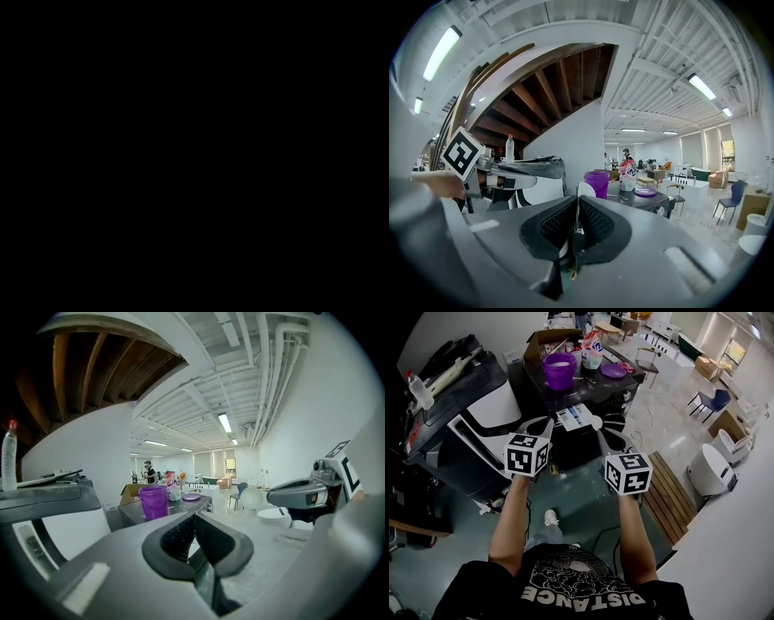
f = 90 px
The distance between the lens and the white scoop at (583,188) is 0.13 m.
The real-world distance between the purple bucket at (598,182) and the white scoop at (583,188) is approximately 0.42 m.
Comparing how far the surface at (520,184) and the surface at (511,83) are from the camera, the farther is the surface at (511,83).
Comparing the purple bucket at (598,182) with the surface at (618,94), the object at greater depth is the surface at (618,94).
